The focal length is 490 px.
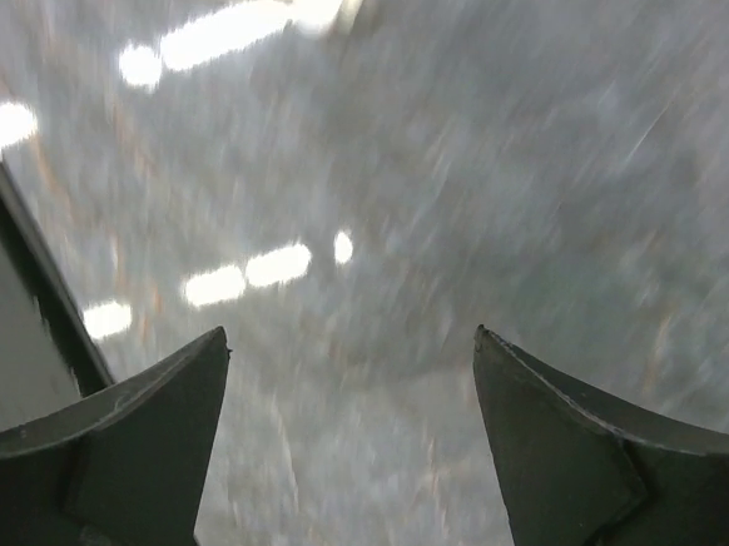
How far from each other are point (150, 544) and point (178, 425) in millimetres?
23

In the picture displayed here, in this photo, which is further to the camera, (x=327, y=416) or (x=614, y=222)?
(x=327, y=416)

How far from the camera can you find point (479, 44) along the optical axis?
181 millimetres

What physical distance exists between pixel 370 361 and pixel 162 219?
0.368ft

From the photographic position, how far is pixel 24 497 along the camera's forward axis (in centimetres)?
5.7

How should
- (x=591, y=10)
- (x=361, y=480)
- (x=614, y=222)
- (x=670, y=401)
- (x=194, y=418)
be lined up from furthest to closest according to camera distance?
(x=361, y=480), (x=670, y=401), (x=614, y=222), (x=591, y=10), (x=194, y=418)

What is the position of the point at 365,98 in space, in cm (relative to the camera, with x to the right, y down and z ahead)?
(0.0, -6.8, 19.1)

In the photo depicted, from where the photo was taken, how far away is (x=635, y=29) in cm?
17.5

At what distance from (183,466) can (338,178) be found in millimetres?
127

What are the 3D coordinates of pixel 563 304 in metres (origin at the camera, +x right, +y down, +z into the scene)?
(0.084, 0.014, 0.209)

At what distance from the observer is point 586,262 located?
0.203 metres

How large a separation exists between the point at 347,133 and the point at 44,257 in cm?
15.5

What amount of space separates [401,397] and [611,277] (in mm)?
106

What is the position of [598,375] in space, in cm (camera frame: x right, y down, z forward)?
(10.3, 4.5, 21.7)

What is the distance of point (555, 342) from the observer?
0.214 meters

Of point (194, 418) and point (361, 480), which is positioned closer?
point (194, 418)

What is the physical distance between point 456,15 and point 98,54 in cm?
14.2

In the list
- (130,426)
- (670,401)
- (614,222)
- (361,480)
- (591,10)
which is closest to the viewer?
(130,426)

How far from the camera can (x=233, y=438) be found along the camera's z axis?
9.68 inches

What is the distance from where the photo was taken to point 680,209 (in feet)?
0.633

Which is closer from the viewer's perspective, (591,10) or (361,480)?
(591,10)

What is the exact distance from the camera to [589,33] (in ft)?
0.580

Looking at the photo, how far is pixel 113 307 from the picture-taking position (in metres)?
0.229
